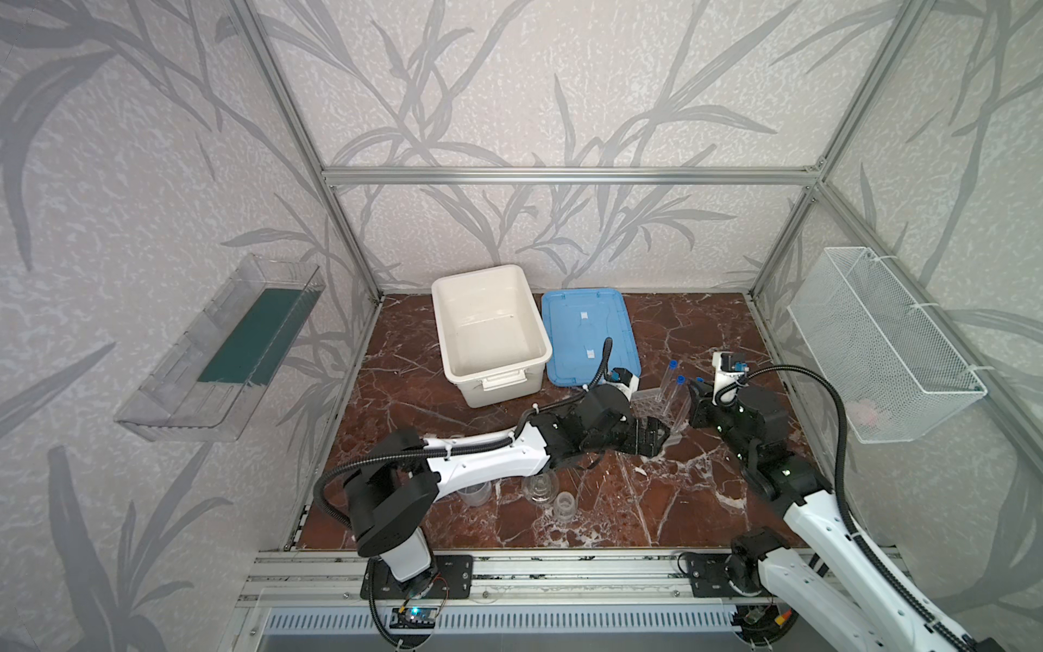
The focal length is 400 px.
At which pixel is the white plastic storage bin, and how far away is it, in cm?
(493, 341), 111.4 cm
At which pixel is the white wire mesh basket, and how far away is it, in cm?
(891, 368), 64.5 cm
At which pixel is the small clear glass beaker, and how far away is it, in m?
(565, 512), 0.824 m
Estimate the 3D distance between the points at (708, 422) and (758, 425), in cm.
12.6
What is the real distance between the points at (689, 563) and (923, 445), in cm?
47.8
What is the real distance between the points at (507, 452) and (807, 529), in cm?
40.2
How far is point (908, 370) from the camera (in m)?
0.616
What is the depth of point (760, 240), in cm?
114.7
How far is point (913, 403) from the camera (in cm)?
61.3
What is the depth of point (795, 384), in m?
1.089
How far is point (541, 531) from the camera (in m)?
0.809
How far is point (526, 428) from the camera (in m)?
0.578
